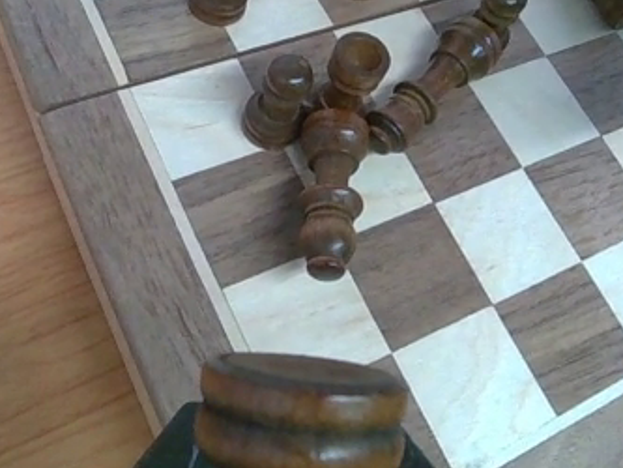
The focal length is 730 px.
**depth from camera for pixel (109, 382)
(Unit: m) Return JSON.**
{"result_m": 0.181}

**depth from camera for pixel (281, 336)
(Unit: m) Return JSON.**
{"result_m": 0.170}

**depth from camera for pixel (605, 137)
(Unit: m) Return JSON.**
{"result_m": 0.216}

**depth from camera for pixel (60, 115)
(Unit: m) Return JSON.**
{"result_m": 0.177}

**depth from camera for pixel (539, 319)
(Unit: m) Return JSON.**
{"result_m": 0.188}

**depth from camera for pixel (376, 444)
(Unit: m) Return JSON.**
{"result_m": 0.070}

